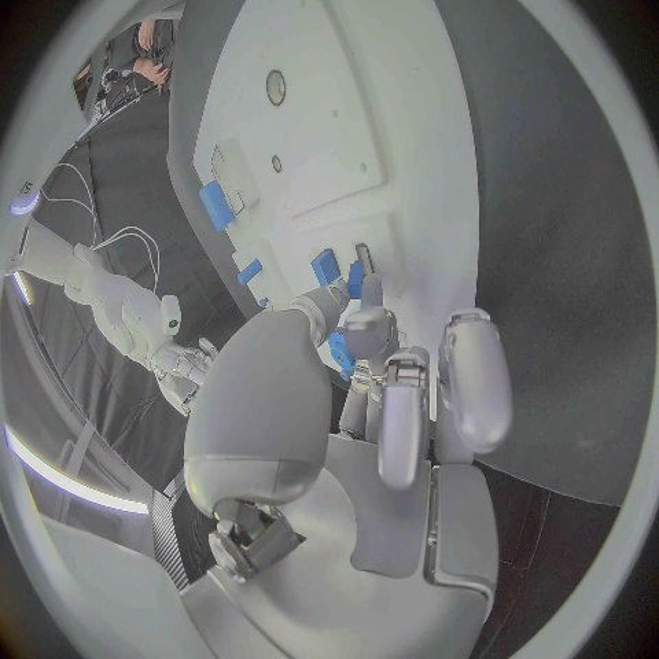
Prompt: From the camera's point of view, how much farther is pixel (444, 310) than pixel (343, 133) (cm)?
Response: approx. 3.7 cm

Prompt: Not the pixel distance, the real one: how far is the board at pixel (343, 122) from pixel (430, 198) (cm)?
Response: approx. 5.9 cm

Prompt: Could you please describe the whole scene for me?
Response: A grey robotic hand reaches toward a white board that has holes, slots and several blue pieces on it. Another pale robotic arm with a hand is on the left, with thin white cables near it. Part of a person can be seen in the top left corner, and the surroundings are mostly dark.

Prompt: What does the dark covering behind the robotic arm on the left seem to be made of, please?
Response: It seems to be made of fabric.

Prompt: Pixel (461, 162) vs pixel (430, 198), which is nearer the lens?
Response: pixel (461, 162)

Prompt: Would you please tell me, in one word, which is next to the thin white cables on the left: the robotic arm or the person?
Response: Arm

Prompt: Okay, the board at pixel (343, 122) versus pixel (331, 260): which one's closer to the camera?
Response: the board at pixel (343, 122)

